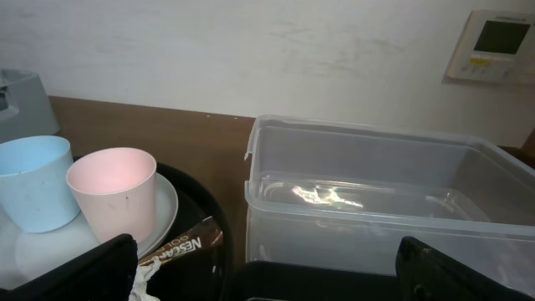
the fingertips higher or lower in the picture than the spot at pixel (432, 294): higher
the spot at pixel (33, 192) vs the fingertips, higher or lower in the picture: higher
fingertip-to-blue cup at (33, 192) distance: 11 inches
